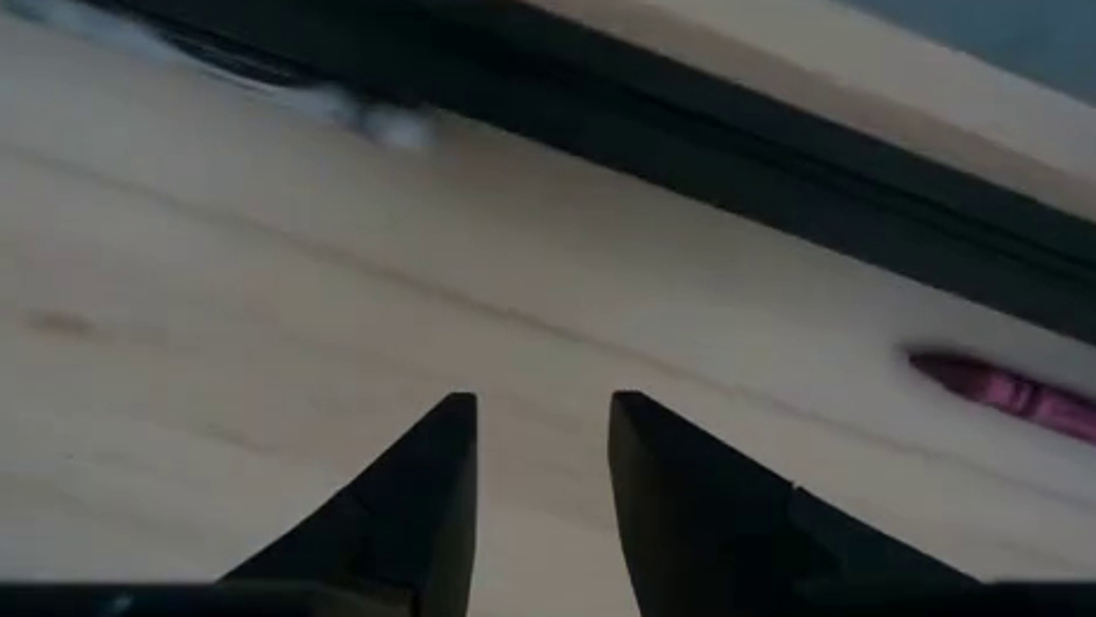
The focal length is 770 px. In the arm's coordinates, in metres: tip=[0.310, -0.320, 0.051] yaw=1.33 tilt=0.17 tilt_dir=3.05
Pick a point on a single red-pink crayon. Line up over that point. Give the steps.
Single red-pink crayon: pixel (1073, 414)
Where the gripper would land: (537, 331)
Error right in the image ≈ 0.111 m
Error up in the image ≈ -0.017 m
Image right, in the arm's axes = (cos(yaw), sin(yaw)) = (cos(1.33), sin(1.33)) = (0.238, 0.971)
Image up, in the arm's axes = (-sin(yaw), cos(yaw)) = (-0.971, 0.238)
Move = error right * image right + error up * image up = 0.111 * (0.238, 0.971) + (-0.017) * (-0.971, 0.238) = (0.043, 0.104) m
Target = tip + move = (0.310, -0.320) + (0.043, 0.104) = (0.353, -0.216) m
Distance to move = sqrt(0.043^2 + 0.104^2) = 0.113 m
Lined up to begin with (within 0.02 m)? 0.113 >= 0.02, so no
